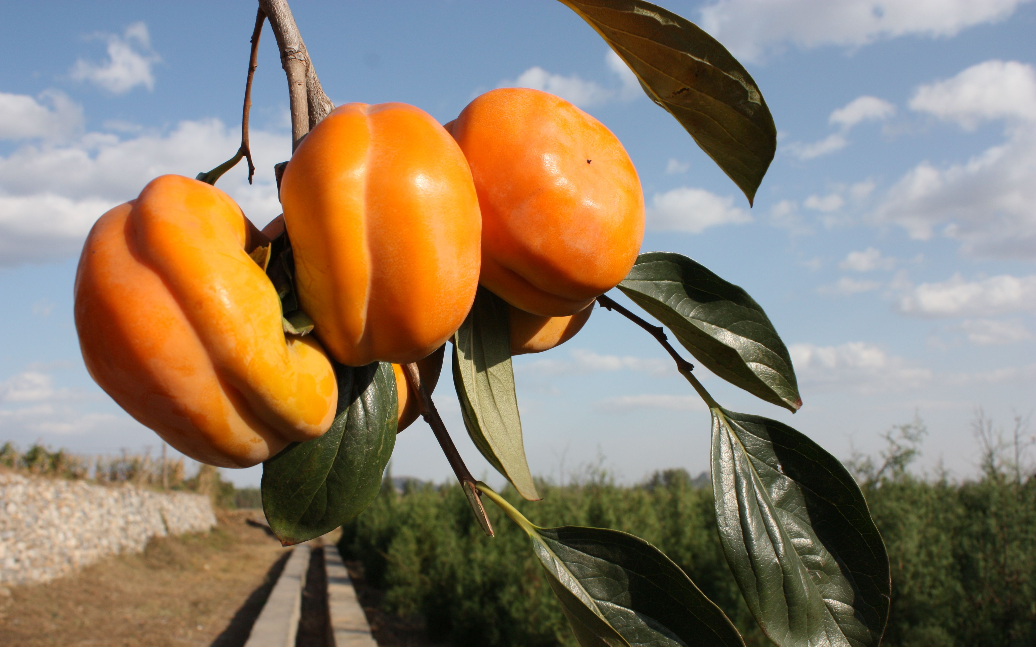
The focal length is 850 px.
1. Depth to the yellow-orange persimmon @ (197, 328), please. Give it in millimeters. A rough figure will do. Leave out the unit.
185
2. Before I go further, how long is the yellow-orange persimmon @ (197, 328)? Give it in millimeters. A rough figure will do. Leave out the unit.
65
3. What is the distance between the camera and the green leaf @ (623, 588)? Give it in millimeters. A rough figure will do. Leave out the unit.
259
